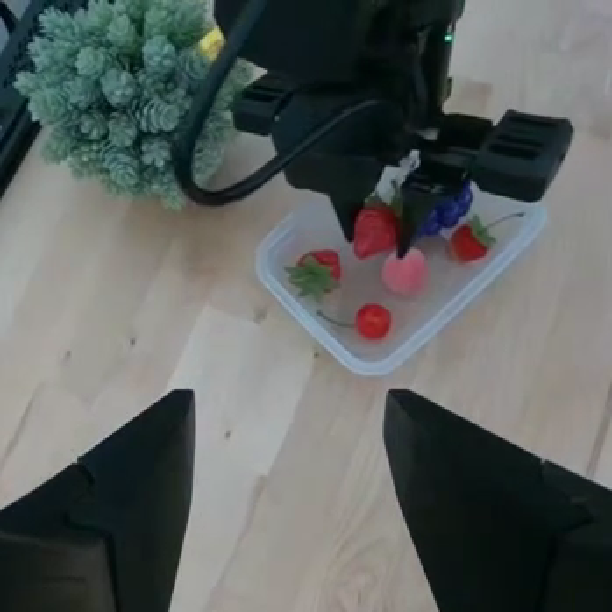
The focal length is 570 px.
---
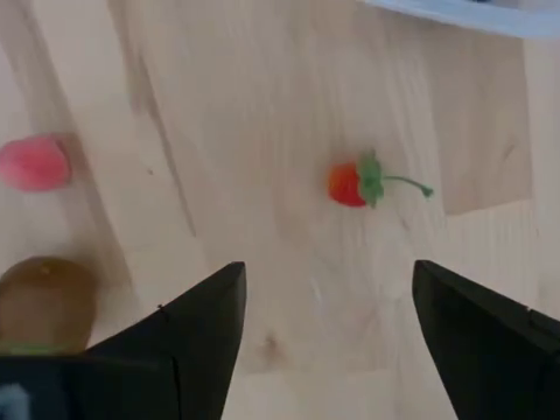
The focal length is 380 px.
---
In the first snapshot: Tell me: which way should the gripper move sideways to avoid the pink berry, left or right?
Left.
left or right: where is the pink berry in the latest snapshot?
Left.
